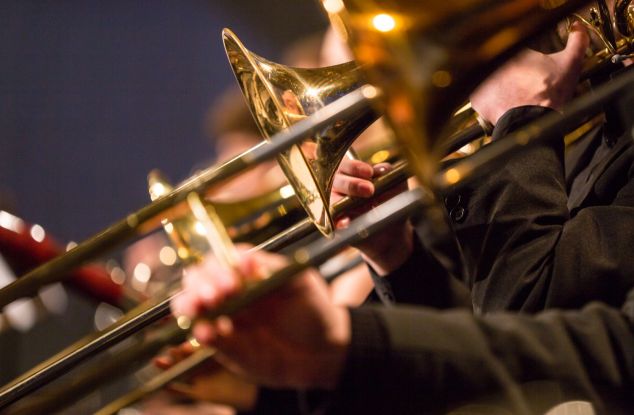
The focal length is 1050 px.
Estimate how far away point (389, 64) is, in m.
0.745
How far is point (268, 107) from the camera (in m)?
0.984
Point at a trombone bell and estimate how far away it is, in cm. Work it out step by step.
Pixel: (292, 107)
Endpoints: (228, 29), (332, 231)
Apparent size = √((332 - 228)² + (231 - 29)²) = 227 px
Real size ≈ 21.0 cm
Depth = focal length × real size / apparent size = 1050 × 21.0 / 227 = 97.1 cm
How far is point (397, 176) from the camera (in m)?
1.027
